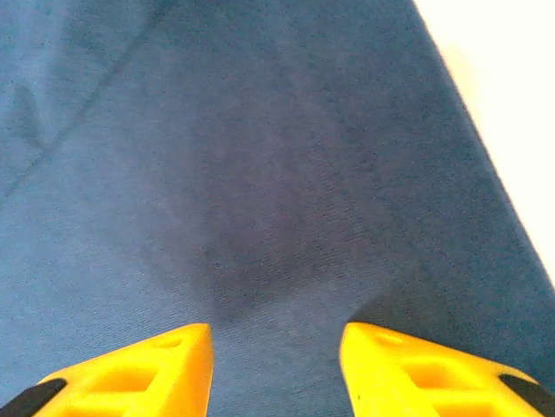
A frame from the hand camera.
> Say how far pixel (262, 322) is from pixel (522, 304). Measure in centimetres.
6.5
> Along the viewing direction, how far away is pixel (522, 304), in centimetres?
7.7
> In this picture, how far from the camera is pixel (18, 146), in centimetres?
11.4
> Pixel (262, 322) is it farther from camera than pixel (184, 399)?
yes
